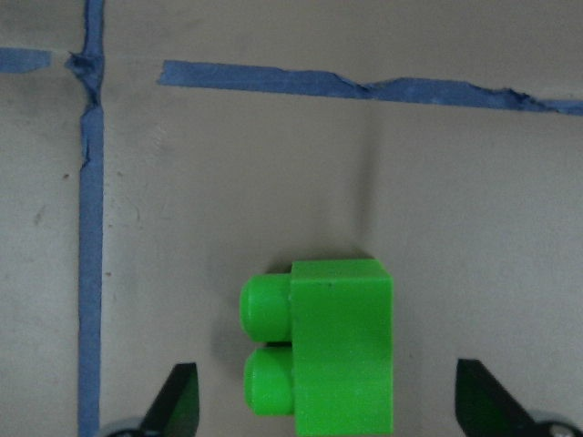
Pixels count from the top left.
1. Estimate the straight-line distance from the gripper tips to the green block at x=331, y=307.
Around 1.0in
